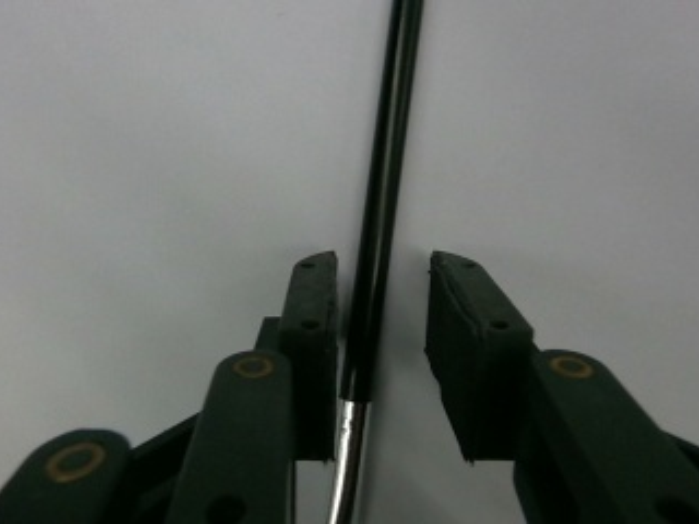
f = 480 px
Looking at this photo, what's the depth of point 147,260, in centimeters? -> 10.9 centimeters
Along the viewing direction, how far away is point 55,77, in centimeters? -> 10.9 centimeters
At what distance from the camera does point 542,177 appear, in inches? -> 4.3 inches
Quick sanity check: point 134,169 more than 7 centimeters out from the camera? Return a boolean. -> true
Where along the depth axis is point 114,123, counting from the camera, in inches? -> 4.3 inches
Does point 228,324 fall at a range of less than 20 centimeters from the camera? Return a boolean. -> true
